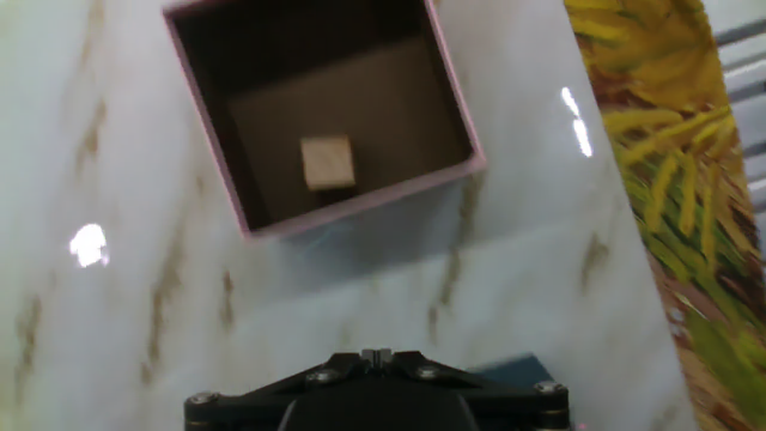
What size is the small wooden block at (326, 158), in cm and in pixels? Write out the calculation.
Real size ≈ 3.2 cm
Edges: (324, 137), (331, 188)
Size in the image = √((331 - 324)² + (188 - 137)²) = 51 px
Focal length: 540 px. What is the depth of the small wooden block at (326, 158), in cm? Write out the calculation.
Depth = focal length · real size / size in the image = 540 · 3.2 / 51 = 33.9 cm
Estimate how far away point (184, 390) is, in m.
0.382
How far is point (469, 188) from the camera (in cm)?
37.3
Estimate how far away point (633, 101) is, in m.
0.369
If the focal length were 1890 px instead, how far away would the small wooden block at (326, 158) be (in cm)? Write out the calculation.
Depth = focal length · real size / size in the image = 1890 · 3.2 / 51 = 118.6 cm
